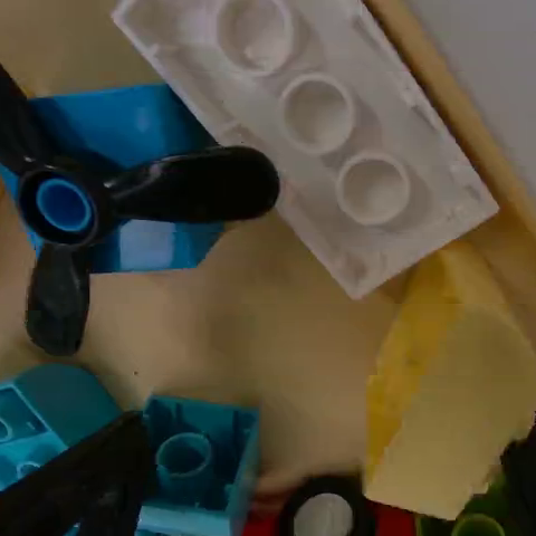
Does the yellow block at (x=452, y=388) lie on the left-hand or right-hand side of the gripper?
right

